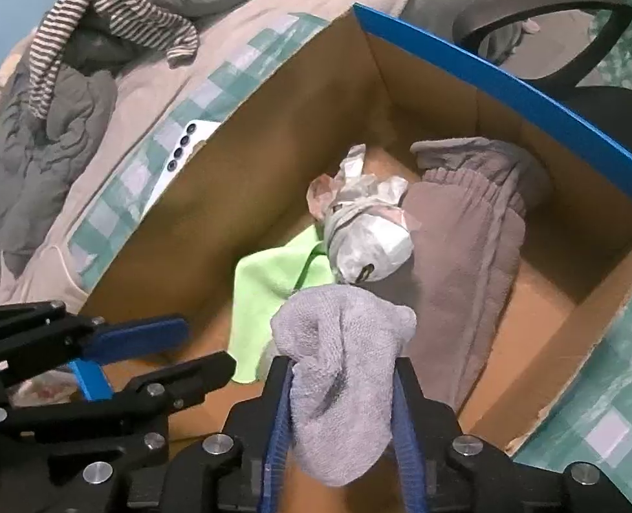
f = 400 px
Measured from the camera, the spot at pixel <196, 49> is 86 cm away.
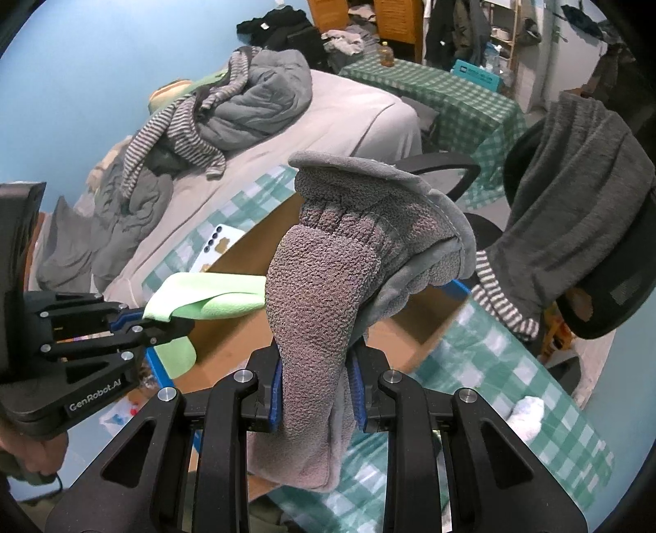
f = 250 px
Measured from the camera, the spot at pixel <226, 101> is 86 cm away.
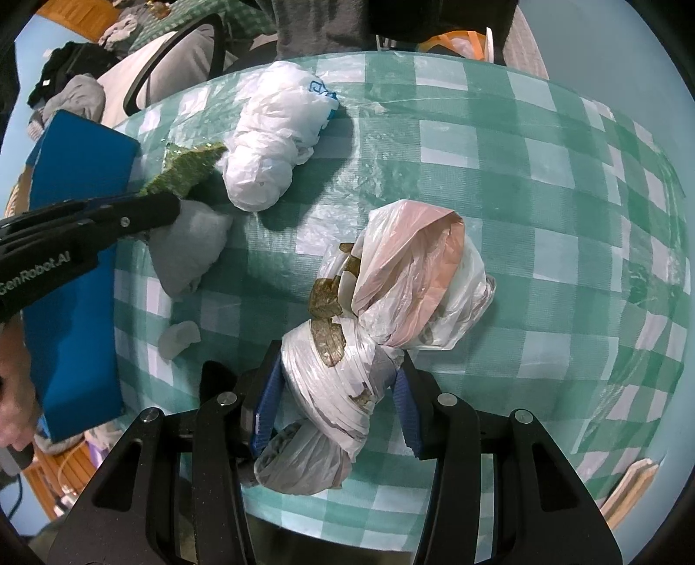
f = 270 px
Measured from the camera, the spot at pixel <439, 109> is 13 cm away.
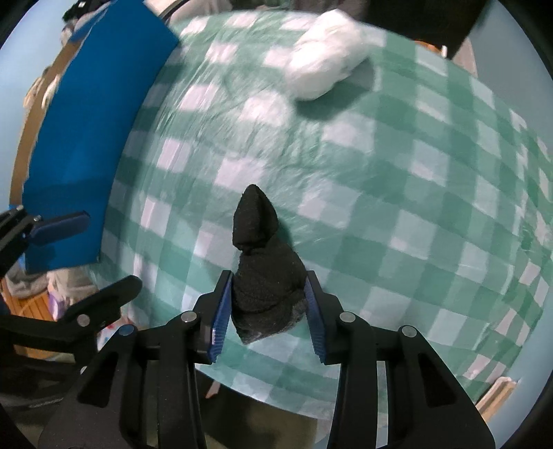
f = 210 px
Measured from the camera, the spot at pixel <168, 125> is 18 cm away.
